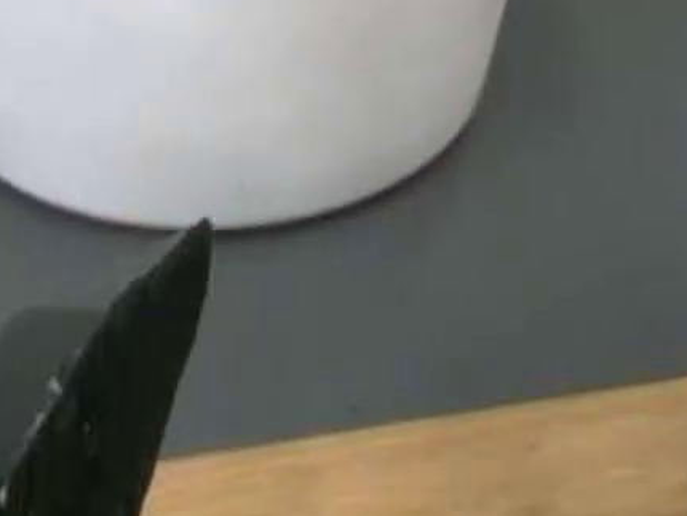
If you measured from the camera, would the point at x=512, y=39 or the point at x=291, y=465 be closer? point at x=291, y=465
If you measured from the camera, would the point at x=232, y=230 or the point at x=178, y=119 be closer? point at x=178, y=119
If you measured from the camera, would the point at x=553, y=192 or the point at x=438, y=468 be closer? point at x=438, y=468
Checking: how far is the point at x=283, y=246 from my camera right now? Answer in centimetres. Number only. 22.8
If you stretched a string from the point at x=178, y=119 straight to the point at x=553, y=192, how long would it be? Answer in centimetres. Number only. 11.9
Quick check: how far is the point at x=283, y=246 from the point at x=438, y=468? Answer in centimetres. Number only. 7.4
